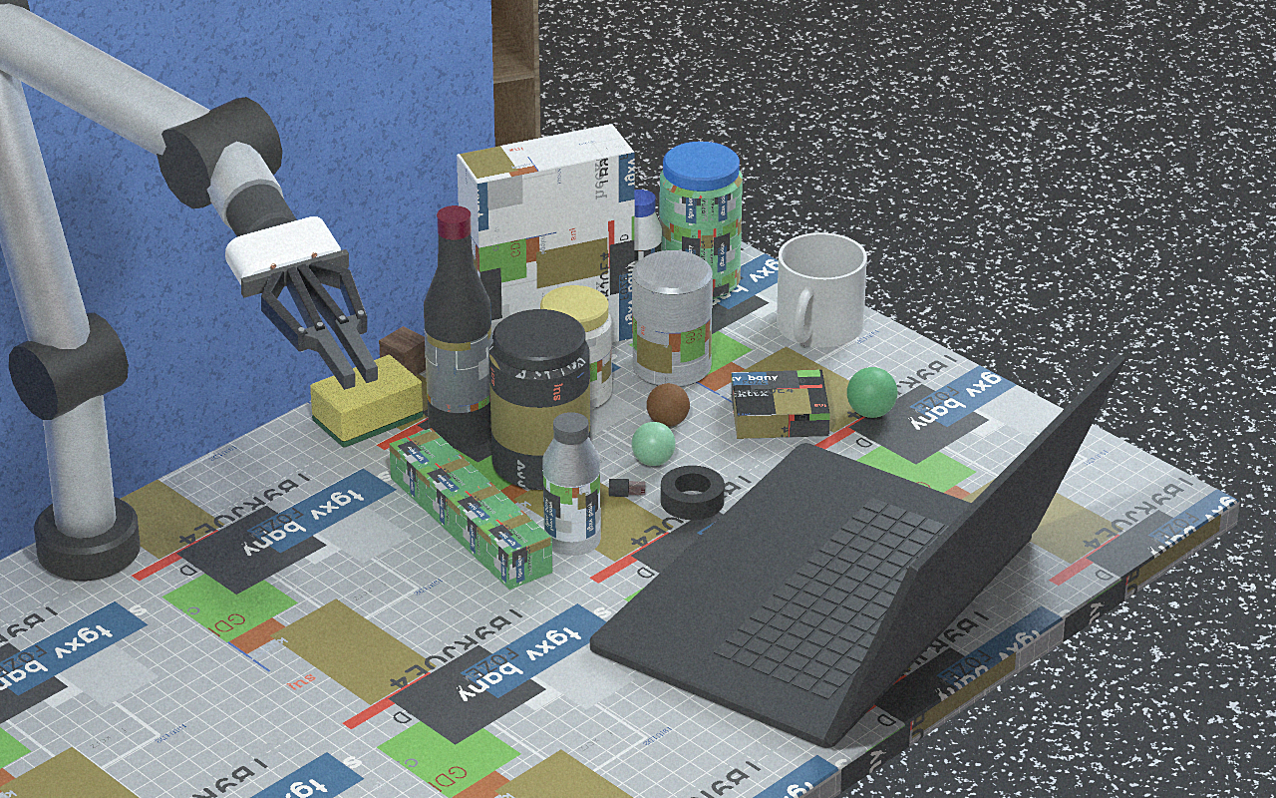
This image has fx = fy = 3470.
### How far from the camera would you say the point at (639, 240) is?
3.31m

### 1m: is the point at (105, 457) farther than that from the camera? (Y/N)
Y

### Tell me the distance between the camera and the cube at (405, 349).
3.23m

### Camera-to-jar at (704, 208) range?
3.30m

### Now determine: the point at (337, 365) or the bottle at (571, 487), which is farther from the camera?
the bottle at (571, 487)

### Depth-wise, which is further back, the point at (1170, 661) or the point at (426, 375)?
the point at (1170, 661)

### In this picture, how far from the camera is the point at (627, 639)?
2.91m

